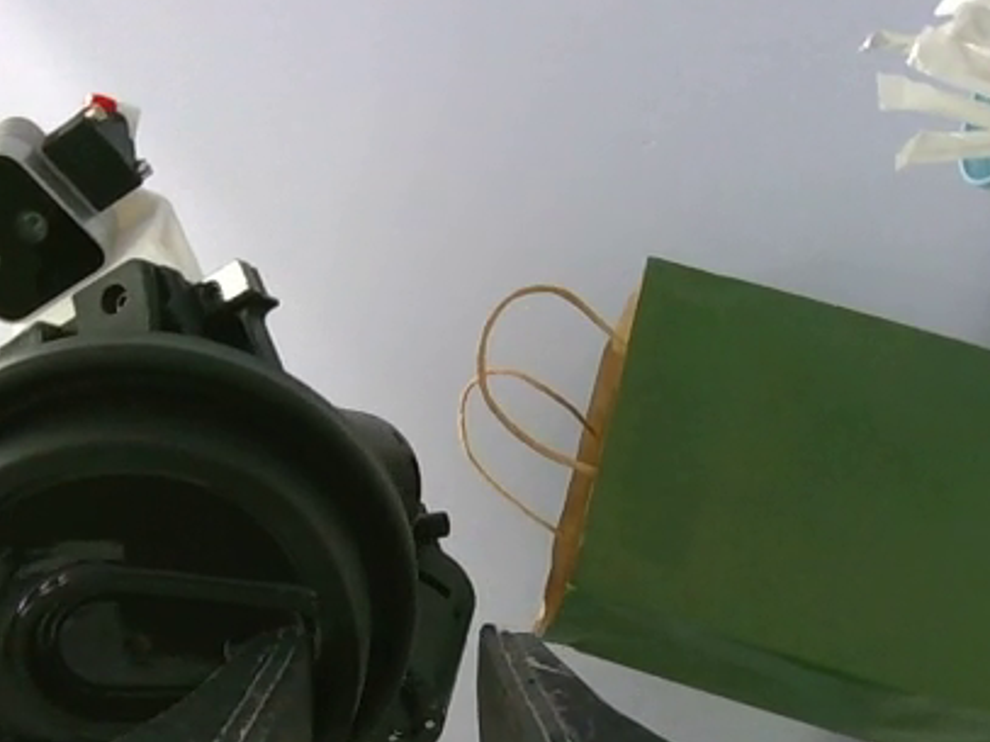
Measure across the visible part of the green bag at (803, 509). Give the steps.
Physical span ≈ 22.7 cm
Endpoints: (748, 702), (859, 313)
Apparent span = √((859 − 748)² + (702 − 313)²) = 405 px
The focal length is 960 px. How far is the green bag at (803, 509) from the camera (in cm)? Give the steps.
Distance = focal length × physical span / apparent span = 960 × 22.7 / 405 = 53.8 cm
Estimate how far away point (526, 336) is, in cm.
72.0
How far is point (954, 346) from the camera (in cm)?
53.6
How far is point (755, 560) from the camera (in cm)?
48.4
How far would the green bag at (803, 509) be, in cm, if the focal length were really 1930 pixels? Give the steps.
Distance = focal length × physical span / apparent span = 1930 × 22.7 / 405 = 108.2 cm
